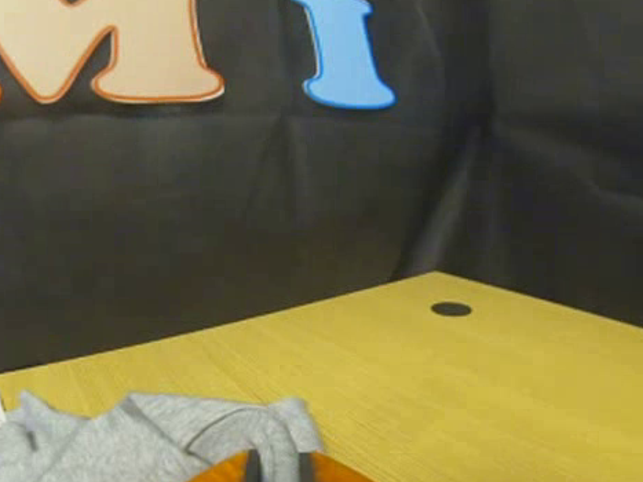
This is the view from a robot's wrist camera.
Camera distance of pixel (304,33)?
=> It's 52.1 cm away.
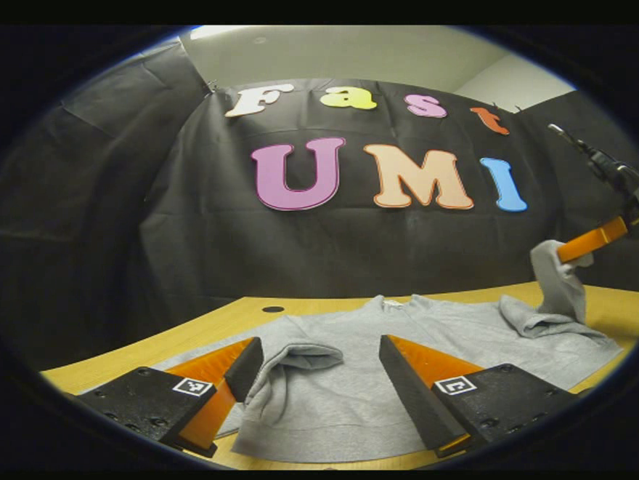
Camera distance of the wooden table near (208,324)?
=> It's 40.0 cm away.
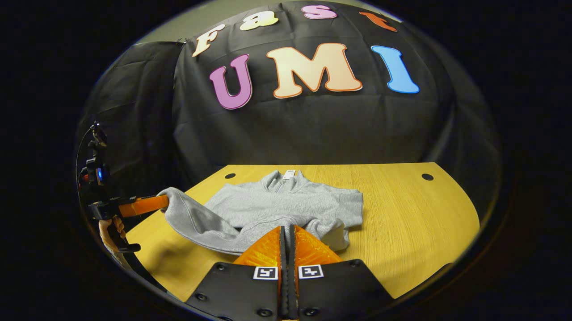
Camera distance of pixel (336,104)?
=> It's 50.9 cm away.
